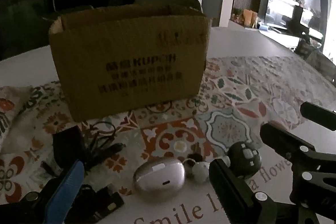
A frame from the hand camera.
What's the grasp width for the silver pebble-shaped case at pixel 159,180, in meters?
0.059 meters
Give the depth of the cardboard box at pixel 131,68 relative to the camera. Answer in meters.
0.236 meters
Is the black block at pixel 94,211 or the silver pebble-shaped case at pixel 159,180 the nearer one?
the black block
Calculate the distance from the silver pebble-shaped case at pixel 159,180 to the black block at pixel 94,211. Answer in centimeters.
7.6 centimeters
